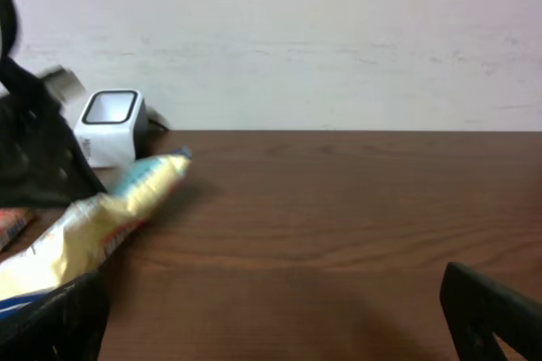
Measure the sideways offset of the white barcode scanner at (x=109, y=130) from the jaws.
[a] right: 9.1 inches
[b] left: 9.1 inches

[b]

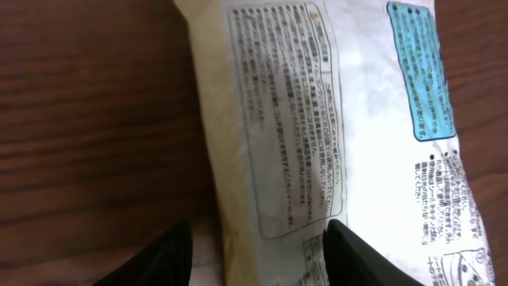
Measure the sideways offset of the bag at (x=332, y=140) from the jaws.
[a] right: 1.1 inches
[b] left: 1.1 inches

[a]

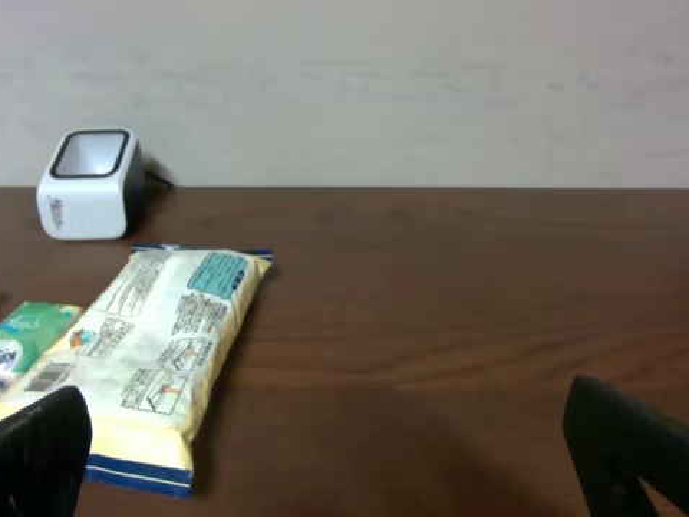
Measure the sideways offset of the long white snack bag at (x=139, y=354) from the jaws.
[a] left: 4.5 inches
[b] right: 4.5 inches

[a]

